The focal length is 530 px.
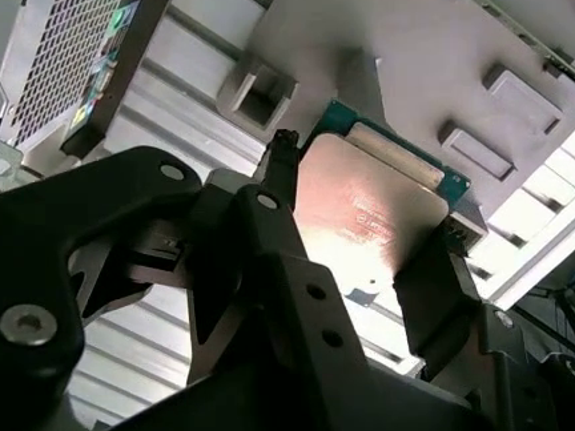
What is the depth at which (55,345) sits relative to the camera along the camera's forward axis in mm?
64

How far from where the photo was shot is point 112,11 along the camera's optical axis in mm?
294

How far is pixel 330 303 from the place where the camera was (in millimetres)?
84

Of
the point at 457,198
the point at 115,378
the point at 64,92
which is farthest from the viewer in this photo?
the point at 115,378

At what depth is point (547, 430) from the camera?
0.080 meters

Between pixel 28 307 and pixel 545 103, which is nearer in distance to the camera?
pixel 28 307

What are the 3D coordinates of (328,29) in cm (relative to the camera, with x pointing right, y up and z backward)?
(2.6, 11.9, -34.4)

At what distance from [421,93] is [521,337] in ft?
0.893

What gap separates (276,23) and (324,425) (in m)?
0.320

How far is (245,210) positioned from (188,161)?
12.19 inches

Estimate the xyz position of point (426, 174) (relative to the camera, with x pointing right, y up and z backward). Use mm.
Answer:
(37, 11, -138)

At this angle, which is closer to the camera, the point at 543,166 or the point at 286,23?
the point at 286,23

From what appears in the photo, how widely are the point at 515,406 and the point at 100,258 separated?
0.074 meters

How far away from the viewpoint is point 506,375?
9.0 cm

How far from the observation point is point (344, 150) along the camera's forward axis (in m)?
0.135

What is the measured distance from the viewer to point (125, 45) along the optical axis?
0.348 metres

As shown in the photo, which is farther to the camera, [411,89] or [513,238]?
[513,238]

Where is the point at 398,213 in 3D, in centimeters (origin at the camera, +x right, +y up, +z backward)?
(3.0, 0.0, -14.3)

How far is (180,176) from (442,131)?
29.5cm

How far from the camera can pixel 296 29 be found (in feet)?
1.135

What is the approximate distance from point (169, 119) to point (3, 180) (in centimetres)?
16.1

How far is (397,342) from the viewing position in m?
0.477

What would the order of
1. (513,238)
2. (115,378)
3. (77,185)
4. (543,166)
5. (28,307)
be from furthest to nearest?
1. (115,378)
2. (513,238)
3. (543,166)
4. (77,185)
5. (28,307)
